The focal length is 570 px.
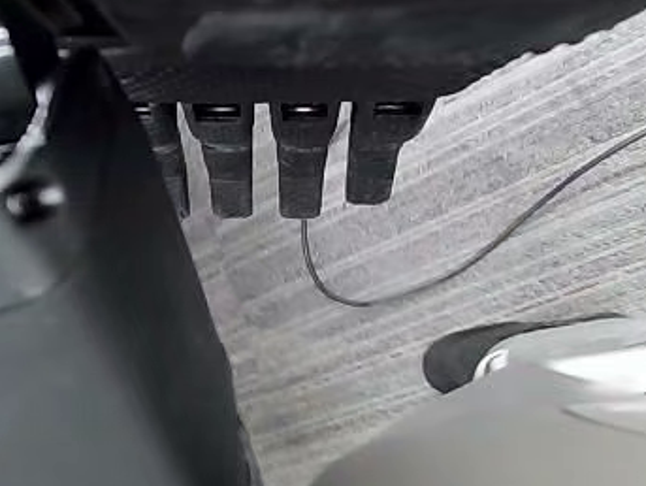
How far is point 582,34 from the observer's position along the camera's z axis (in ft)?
0.218

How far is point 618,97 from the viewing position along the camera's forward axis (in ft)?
1.898

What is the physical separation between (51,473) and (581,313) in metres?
0.586

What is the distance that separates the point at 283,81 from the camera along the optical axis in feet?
0.312

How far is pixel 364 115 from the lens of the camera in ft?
0.403

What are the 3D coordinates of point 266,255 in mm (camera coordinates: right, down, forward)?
(-74, 16, 708)

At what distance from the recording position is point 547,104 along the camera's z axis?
0.600m

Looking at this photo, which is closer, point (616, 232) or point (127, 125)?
point (127, 125)

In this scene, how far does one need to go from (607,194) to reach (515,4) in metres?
0.575

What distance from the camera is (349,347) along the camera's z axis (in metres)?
0.651

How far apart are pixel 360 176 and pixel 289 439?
0.563 metres

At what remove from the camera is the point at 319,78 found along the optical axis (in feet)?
0.309

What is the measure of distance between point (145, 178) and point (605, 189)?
1.933 ft

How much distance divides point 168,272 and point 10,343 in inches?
0.73

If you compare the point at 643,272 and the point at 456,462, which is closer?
the point at 456,462

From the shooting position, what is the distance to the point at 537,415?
0.551 ft

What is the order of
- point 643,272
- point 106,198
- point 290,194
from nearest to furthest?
point 106,198
point 290,194
point 643,272

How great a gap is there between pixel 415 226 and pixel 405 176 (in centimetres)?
5.9

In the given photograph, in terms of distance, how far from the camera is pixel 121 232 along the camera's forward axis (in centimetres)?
5.4

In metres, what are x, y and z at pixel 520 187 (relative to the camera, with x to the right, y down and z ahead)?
(0.197, -0.056, 0.602)

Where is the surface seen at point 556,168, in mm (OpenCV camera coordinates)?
(227, -73, 591)

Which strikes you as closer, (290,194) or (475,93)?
(290,194)

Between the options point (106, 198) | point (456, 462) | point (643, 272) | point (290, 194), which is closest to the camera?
point (106, 198)
